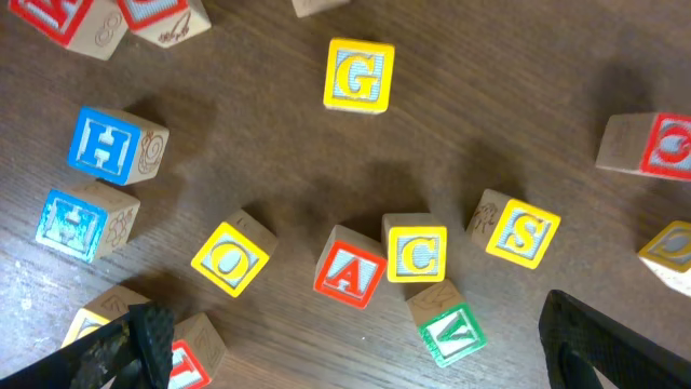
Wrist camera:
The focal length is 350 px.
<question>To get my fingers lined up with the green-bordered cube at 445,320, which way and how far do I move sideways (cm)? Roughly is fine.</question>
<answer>Right by 5 cm</answer>
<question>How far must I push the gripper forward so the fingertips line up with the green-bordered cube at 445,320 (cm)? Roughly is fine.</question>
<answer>7 cm</answer>
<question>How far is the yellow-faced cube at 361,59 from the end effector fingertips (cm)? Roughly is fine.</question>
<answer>12 cm</answer>
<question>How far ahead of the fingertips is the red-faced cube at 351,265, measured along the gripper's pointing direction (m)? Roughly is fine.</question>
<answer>0.08 m</answer>
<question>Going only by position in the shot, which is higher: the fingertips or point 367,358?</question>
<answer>The fingertips</answer>
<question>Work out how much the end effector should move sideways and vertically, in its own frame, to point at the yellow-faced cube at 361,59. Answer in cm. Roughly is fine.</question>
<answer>Right by 1 cm / up by 6 cm</answer>
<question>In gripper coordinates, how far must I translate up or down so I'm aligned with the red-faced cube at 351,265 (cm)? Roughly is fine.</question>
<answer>Down by 4 cm</answer>
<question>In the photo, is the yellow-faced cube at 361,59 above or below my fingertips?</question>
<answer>Above</answer>
